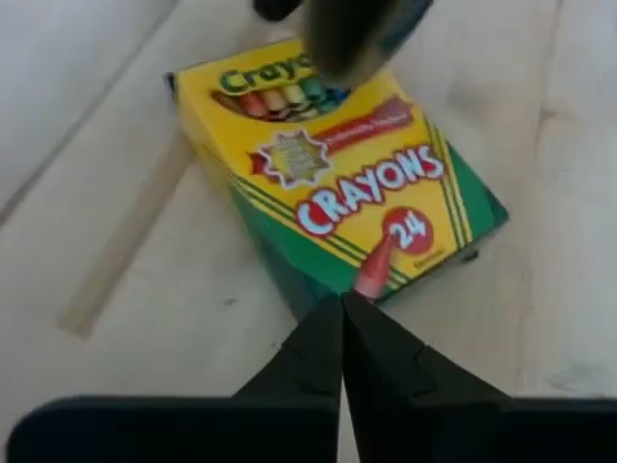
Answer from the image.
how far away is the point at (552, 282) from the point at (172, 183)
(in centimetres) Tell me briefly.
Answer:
I get 14.5 cm.
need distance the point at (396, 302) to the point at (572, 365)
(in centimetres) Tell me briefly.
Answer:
About 6.5 cm apart.
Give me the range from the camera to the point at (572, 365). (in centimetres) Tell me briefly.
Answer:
It's 14.3 cm away.
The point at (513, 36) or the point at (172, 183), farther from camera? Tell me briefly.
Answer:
the point at (513, 36)
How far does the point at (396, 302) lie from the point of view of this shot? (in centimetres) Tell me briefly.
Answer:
It's 14.3 cm away.
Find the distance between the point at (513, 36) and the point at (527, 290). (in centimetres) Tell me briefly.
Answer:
Close to 14.1 cm.
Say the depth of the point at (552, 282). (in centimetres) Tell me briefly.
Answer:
Depth: 15.6 cm.
